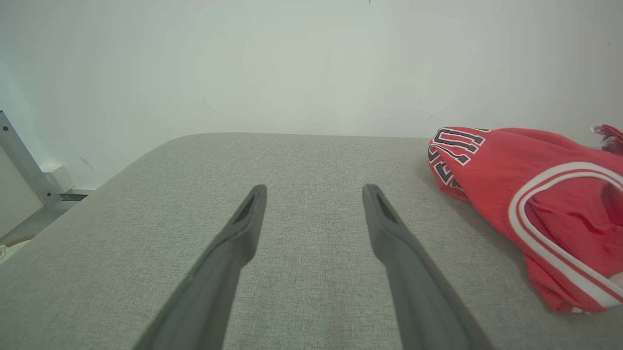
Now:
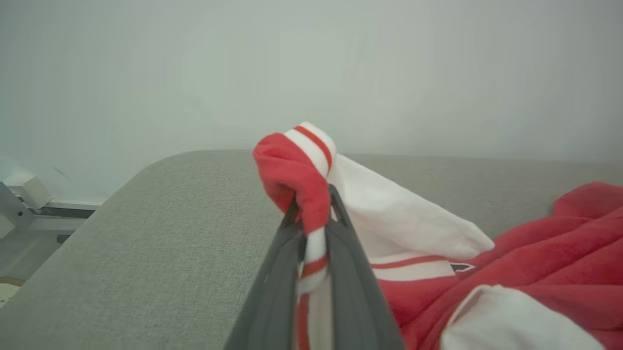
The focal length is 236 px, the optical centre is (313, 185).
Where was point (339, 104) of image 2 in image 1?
[312, 96]
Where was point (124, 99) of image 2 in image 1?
[143, 96]
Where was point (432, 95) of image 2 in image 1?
[383, 86]
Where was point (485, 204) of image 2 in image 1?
[404, 151]
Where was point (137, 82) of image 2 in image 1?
[154, 82]
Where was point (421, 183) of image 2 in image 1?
[363, 142]
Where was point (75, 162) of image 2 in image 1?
[98, 150]
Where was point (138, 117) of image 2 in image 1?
[154, 110]
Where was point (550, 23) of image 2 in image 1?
[467, 26]
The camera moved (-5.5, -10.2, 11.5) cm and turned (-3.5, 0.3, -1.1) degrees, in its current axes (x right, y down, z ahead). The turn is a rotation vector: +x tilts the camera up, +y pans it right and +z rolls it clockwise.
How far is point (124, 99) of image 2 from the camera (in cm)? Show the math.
Match in image 1: (143, 96)
Lens distortion: too large to triangulate
Depth by eye ≈ 48.1 cm
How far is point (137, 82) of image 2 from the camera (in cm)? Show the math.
Match in image 1: (154, 82)
Lens distortion: too large to triangulate
Depth by eye ≈ 46.1 cm
